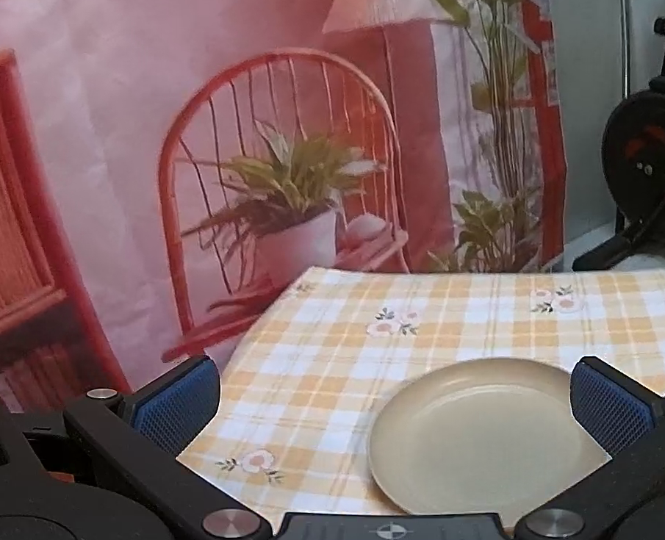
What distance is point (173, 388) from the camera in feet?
0.409

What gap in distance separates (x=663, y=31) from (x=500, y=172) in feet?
2.398

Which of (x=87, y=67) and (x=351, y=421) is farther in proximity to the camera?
(x=87, y=67)

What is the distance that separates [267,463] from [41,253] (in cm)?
36.6

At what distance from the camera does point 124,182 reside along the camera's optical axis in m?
0.642

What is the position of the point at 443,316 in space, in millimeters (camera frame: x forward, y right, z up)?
(626, 127, -54)

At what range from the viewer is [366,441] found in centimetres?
46.9

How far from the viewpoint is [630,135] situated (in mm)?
1437

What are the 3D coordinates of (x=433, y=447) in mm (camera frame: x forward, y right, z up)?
(438, 81, -149)

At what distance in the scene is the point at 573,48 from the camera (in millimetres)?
1493

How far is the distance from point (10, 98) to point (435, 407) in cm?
55.4

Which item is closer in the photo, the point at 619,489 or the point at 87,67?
the point at 619,489

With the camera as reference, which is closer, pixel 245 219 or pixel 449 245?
pixel 245 219

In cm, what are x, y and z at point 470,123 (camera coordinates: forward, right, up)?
(98.3, 25.7, 27.4)

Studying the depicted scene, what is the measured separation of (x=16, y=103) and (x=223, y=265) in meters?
0.358

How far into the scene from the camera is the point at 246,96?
708mm

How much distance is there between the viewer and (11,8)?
0.490 meters

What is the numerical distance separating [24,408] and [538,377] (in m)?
0.607

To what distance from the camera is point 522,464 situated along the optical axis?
40.0 cm

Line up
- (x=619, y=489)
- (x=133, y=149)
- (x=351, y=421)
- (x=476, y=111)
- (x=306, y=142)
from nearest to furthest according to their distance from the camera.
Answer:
(x=619, y=489)
(x=351, y=421)
(x=133, y=149)
(x=306, y=142)
(x=476, y=111)

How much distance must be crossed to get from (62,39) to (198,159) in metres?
0.239

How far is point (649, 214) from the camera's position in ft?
4.819

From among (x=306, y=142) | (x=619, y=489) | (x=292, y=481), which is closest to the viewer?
(x=619, y=489)
